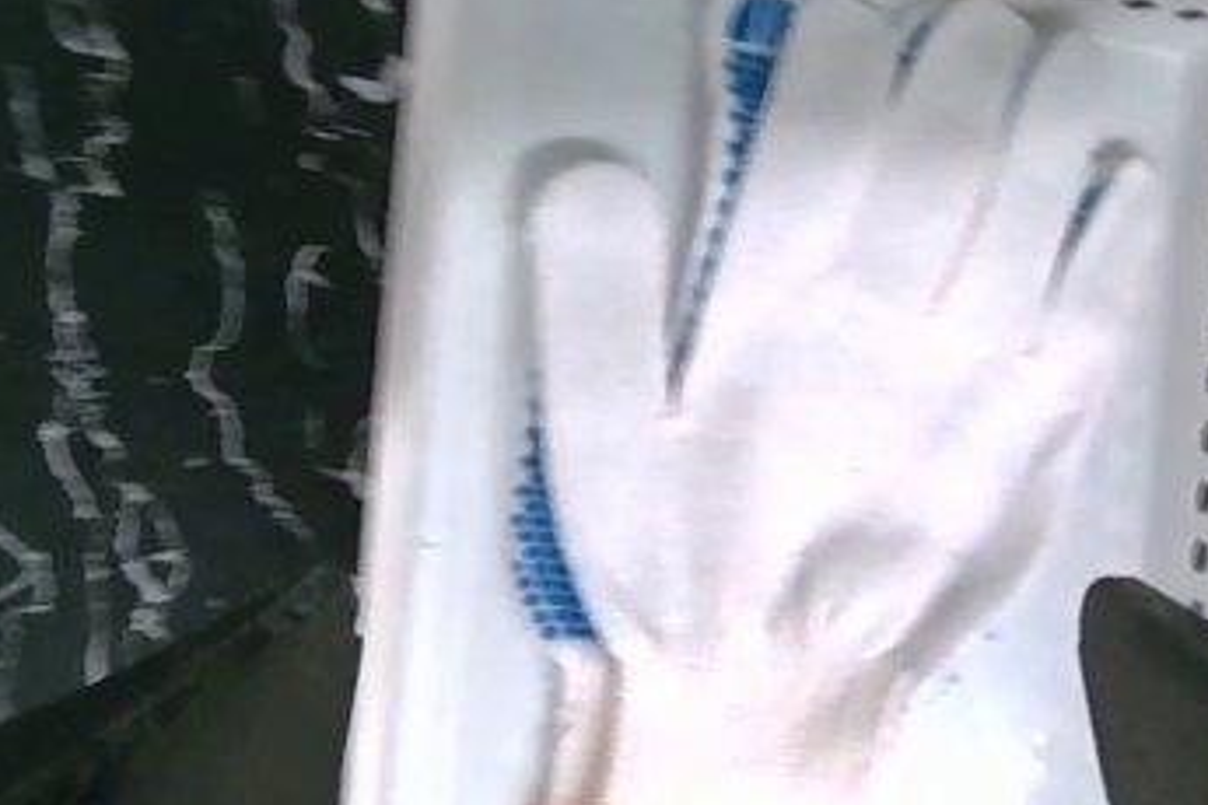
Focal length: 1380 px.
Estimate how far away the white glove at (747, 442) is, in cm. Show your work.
Real span ≈ 13.2 cm
Edge pixels: (544, 433), (1076, 458)
Apparent span = √((1076 − 544)² + (458 − 433)²) = 533 px
Depth = focal length × real span ÷ apparent span = 1380 × 13.2 ÷ 533 = 34.2 cm
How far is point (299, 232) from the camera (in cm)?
31.5
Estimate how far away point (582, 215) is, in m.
0.315
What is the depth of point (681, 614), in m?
0.317
